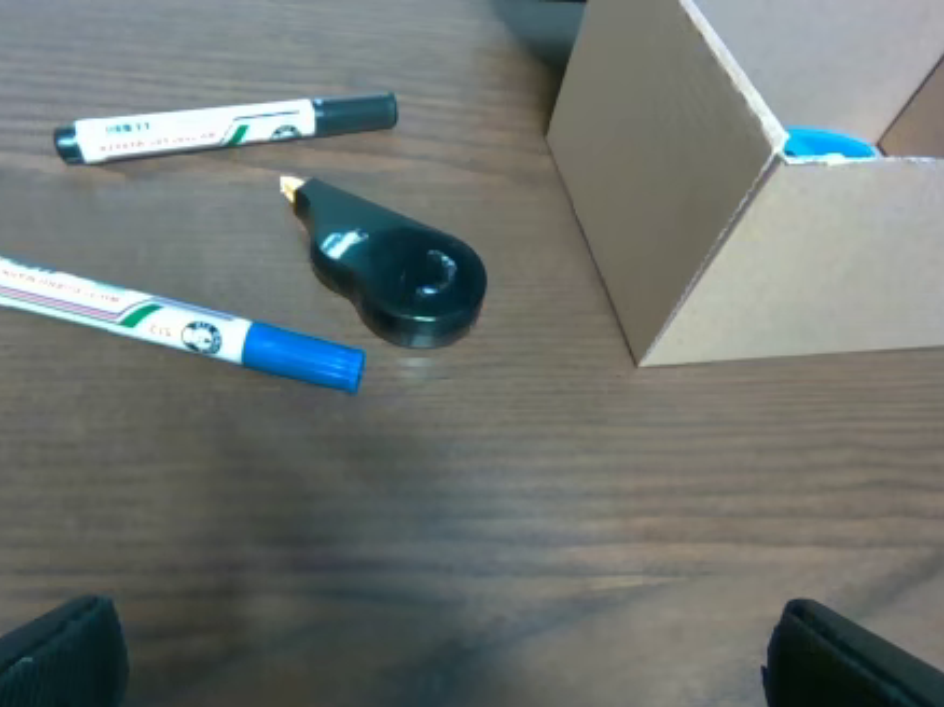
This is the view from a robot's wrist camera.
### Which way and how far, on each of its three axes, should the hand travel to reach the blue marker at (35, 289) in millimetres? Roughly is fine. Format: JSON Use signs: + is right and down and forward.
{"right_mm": -130, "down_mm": -2, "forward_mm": 145}

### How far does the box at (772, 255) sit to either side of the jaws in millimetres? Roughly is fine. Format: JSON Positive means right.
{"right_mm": 100}

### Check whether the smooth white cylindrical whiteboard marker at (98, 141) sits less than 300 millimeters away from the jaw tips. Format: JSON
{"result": true}

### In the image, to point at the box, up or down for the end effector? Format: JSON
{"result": "up"}

